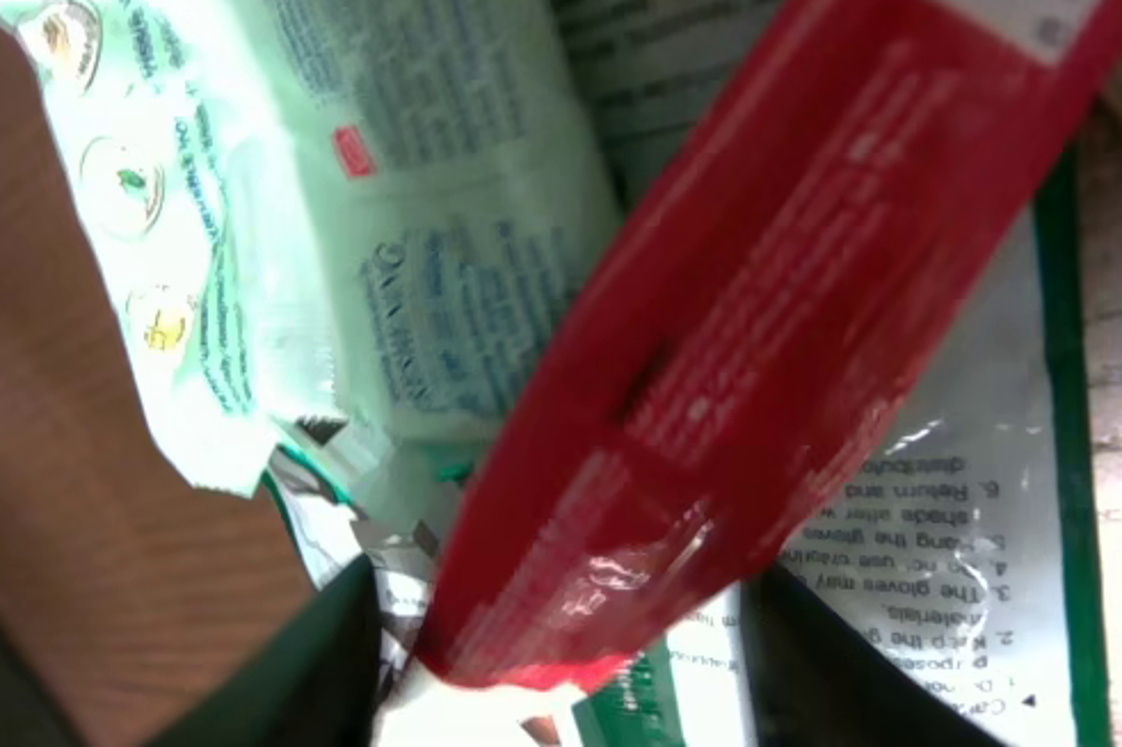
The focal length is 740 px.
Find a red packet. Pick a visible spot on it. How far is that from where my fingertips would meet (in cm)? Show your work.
Where the fingertips would meet: pixel (542, 614), depth ≈ 9.5 cm
Red packet: pixel (775, 291), depth ≈ 5.9 cm
Ahead = object depth - fingertip depth = 5.9 - 9.5 = -3.6 cm
Right of the fingertips ≈ 1.9 cm
Down from the fingertips ≈ -3.9 cm
Straight-line distance = sqrt(ahead^2 + right^2 + down^2) = sqrt((-3.6)^2 + 1.9^2 + (-3.9)^2) = 5.6 cm
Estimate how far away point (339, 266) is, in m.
0.08
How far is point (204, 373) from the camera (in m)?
0.10
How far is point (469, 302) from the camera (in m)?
0.07
